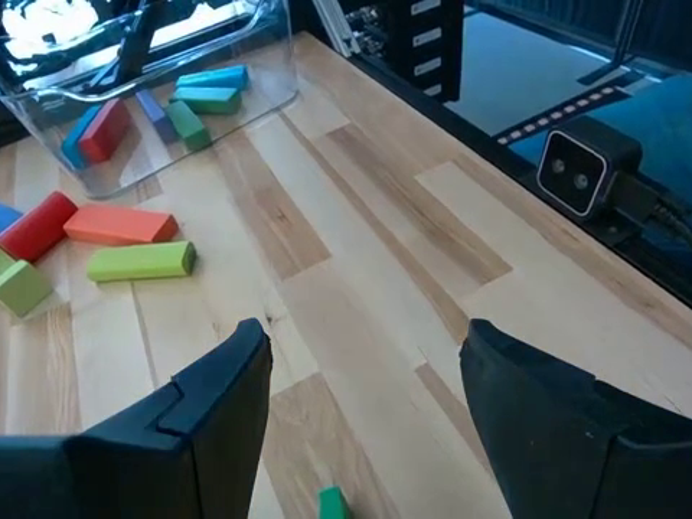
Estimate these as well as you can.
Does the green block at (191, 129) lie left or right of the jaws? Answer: left
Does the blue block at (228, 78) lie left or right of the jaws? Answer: left
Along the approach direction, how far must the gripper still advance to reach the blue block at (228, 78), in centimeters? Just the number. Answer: 34.9
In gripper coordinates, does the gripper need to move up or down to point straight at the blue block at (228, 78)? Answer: up
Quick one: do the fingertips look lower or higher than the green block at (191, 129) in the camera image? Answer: lower
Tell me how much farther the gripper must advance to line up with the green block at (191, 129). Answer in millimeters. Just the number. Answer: 340
